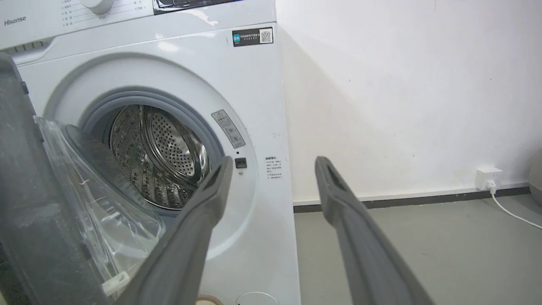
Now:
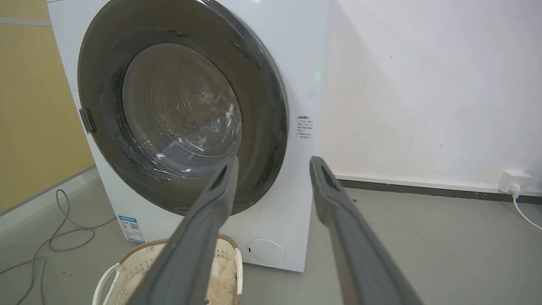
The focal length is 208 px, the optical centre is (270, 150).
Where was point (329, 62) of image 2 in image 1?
[294, 91]
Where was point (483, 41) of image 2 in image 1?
[432, 54]
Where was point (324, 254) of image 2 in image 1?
[319, 290]
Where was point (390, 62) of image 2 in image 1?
[351, 84]
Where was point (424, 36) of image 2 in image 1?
[378, 57]
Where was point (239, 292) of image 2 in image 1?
out of view
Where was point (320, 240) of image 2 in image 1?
[313, 274]
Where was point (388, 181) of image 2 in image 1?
[371, 196]
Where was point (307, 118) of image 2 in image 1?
[275, 158]
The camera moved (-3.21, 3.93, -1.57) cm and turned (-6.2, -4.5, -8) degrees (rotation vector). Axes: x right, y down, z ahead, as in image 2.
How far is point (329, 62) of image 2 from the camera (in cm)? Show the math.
In image 1: (294, 91)
Lens distortion: small
Without the rotation = (294, 91) rotated by (6.2, 4.5, 8) degrees = (322, 70)
Disparity in y = 70 - 62 = 8 px, too small to triangulate
Depth by eye ≈ 80.2 cm
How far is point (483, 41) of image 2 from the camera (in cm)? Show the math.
In image 1: (432, 54)
Lens distortion: too large to triangulate
Depth by eye ≈ 68.3 cm
